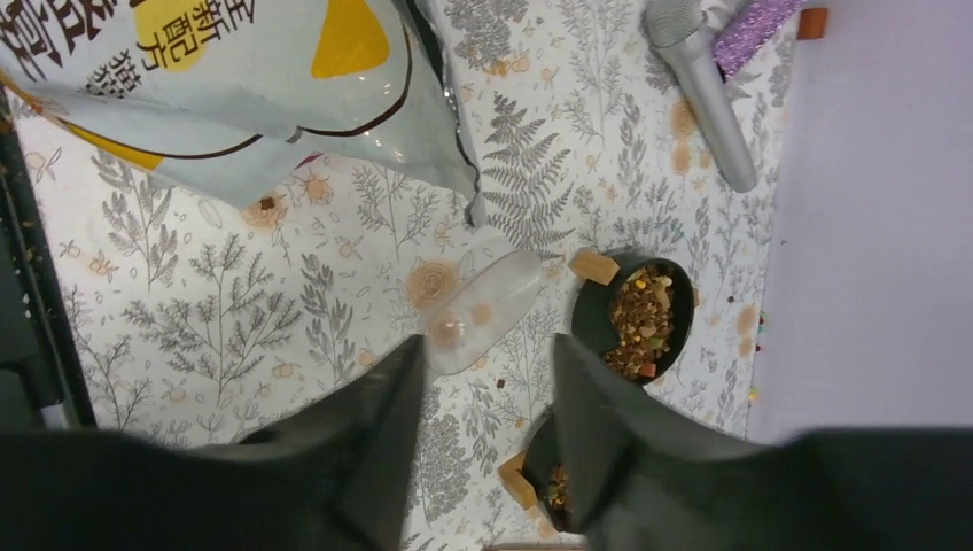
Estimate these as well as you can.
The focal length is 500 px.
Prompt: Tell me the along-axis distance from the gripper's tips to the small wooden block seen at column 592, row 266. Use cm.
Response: That'd be 21.6 cm.

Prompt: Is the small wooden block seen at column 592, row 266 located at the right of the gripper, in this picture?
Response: yes

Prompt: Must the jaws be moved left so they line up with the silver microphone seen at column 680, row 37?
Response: no

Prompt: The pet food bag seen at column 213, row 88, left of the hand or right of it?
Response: Left for the pet food bag seen at column 213, row 88.

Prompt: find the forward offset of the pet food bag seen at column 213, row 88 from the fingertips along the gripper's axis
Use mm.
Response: Still 36 mm.

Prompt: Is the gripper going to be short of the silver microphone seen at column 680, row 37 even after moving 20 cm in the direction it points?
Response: yes

